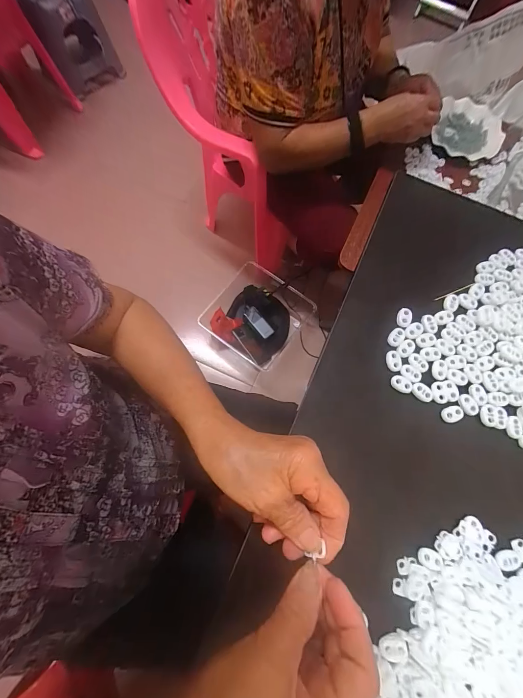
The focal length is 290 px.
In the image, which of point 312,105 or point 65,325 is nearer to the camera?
point 65,325

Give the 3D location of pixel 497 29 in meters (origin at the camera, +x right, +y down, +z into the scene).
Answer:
(0.705, -0.954, 0.870)

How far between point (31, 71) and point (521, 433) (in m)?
2.665

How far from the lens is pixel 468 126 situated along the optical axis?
29.77 inches

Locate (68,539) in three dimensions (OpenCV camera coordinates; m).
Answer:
(-0.157, 0.155, 0.238)

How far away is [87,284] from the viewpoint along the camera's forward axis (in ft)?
0.868

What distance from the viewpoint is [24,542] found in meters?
0.207

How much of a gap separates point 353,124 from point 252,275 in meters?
0.553

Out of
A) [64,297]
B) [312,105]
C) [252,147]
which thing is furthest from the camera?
[252,147]

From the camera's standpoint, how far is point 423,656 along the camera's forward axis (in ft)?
0.777

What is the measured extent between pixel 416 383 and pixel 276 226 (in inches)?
32.33

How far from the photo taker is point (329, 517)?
198 mm

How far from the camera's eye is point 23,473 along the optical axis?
0.675ft

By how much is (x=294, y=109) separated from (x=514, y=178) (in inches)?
21.24

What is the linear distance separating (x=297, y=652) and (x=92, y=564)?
214mm

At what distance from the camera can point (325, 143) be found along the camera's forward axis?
2.177 feet

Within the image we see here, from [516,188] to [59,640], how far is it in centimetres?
111.1

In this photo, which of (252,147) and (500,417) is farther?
(252,147)

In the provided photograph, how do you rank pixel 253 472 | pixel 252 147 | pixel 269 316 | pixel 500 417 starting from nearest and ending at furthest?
pixel 253 472
pixel 500 417
pixel 252 147
pixel 269 316

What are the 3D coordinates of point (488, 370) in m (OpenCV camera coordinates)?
(0.245, 0.023, 0.315)

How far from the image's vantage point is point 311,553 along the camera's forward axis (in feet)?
0.672

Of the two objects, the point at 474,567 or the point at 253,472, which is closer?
the point at 253,472

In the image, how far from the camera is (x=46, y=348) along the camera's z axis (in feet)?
0.741
